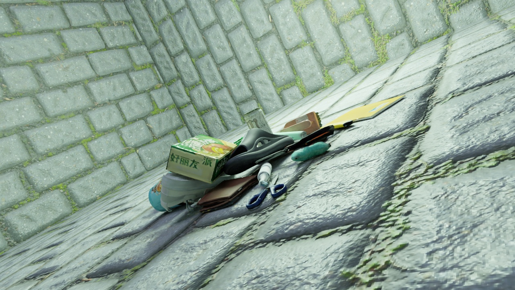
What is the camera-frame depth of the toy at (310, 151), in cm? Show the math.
Edge pixels: (291, 159), (330, 144)
Real size across the view ≈ 9.4 cm
Apparent size = √((330 - 291)² + (159 - 144)²) = 42 px
Focal length ≈ 370 px
Distance from the camera = focal length × real size / apparent size = 370 × 9.4 / 42 = 82.8 cm
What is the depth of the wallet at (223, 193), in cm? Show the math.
Edge pixels: (202, 212), (255, 174)
Real size across the view ≈ 14.6 cm
Apparent size = √((255 - 202)² + (212 - 174)²) = 65 px
Distance from the camera = focal length × real size / apparent size = 370 × 14.6 / 65 = 83.1 cm
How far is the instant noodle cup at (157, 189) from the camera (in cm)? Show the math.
Edge pixels: (152, 186), (174, 209)
Real size across the view ≈ 8.5 cm
Apparent size = √((174 - 152)² + (209 - 186)²) = 32 px
Distance from the camera = focal length × real size / apparent size = 370 × 8.5 / 32 = 98.3 cm
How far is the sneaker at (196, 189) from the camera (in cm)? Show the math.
Edge pixels: (163, 175), (233, 178)
Real size across the view ≈ 17.4 cm
Apparent size = √((233 - 163)² + (178 - 175)²) = 70 px
Distance from the camera = focal length × real size / apparent size = 370 × 17.4 / 70 = 92.0 cm
